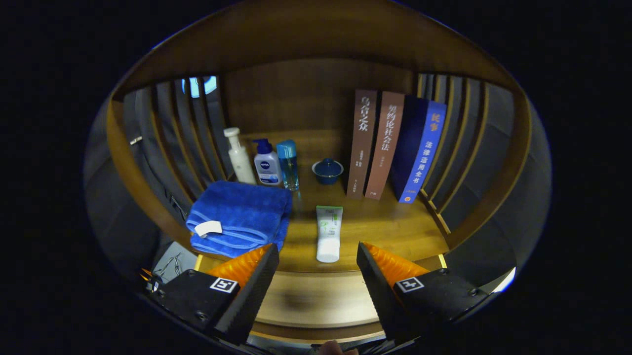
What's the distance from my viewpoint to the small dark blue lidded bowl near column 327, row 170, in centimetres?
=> 39.7
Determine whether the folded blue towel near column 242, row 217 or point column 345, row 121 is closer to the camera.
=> folded blue towel near column 242, row 217
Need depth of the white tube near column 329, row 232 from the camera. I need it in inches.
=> 11.2
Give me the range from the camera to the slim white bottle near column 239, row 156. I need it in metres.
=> 0.345
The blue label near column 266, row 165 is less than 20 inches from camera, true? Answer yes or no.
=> Yes.
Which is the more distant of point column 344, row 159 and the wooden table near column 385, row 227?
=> point column 344, row 159
